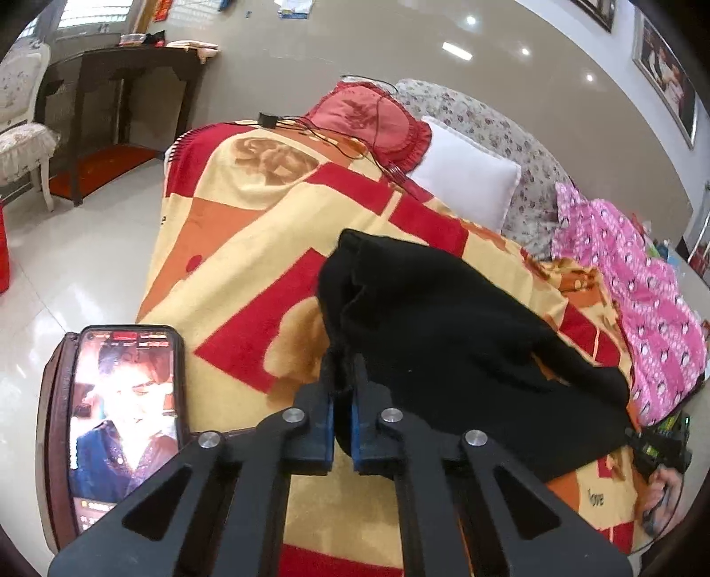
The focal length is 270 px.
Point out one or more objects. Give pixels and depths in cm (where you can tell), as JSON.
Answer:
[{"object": "pants", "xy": [453, 337]}, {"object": "bed", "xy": [249, 231], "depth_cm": 26.5}]

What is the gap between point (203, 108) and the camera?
127.3 centimetres

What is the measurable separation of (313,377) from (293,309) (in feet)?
0.200

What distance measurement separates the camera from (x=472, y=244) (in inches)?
13.98

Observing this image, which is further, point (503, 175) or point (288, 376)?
point (503, 175)

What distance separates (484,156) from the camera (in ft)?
2.491

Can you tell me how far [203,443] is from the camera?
0.062 metres

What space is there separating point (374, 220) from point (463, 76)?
1.213 meters

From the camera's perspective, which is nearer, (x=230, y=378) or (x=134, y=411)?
(x=134, y=411)

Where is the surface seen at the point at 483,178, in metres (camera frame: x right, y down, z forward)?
(0.467, -0.366, 0.752)

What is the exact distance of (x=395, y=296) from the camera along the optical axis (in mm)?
173

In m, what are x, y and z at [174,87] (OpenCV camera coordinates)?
(-1.055, -1.289, 1.127)

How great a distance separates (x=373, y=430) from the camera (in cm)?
7.3

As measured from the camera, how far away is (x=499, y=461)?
5.3 centimetres

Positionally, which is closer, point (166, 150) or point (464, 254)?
point (464, 254)

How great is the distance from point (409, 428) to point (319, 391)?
1.40 inches

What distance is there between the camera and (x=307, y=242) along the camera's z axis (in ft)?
0.898

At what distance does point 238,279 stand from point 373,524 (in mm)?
200
